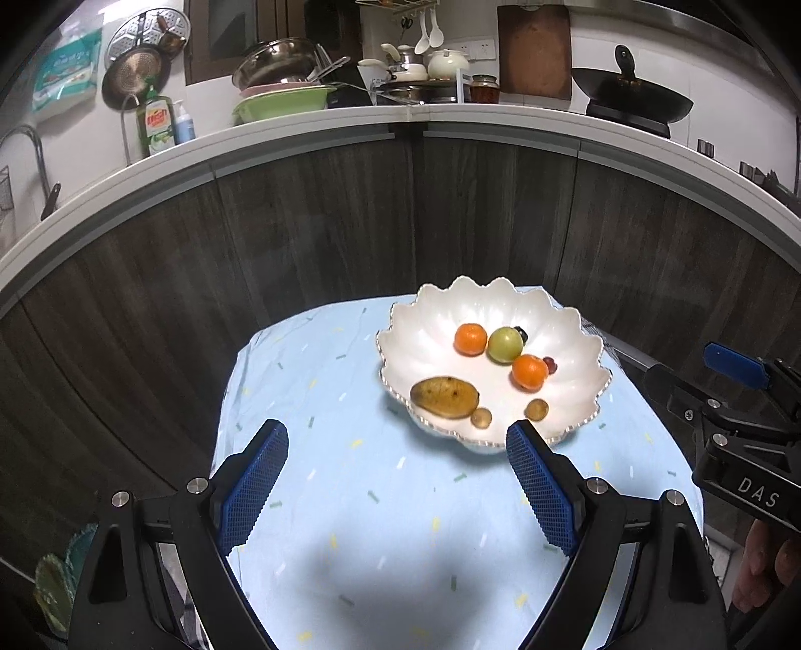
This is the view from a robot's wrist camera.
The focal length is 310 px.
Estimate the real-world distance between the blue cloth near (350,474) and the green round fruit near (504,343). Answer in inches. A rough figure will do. 10
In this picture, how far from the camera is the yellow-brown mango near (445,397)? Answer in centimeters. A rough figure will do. 31
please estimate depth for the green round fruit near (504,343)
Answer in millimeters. 377
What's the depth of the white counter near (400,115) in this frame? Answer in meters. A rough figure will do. 0.53
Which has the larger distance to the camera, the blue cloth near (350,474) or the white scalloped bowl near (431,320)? white scalloped bowl
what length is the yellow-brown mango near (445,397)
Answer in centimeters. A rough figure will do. 8
